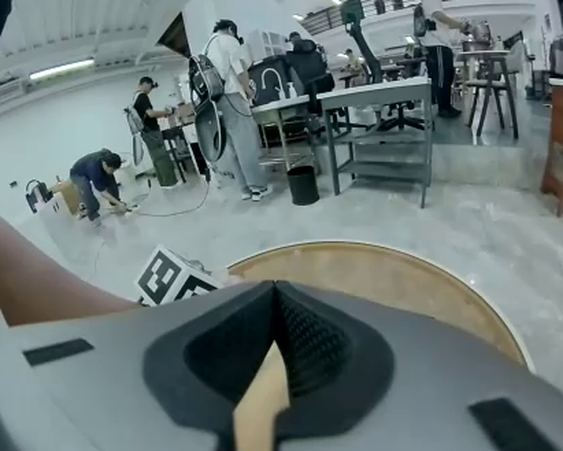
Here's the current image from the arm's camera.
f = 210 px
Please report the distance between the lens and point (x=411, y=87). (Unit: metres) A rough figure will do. approximately 0.8 m
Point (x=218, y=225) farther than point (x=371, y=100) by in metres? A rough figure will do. approximately 0.6 m
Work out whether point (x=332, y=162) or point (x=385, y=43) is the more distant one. point (x=385, y=43)
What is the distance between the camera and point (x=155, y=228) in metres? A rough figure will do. approximately 1.8 m
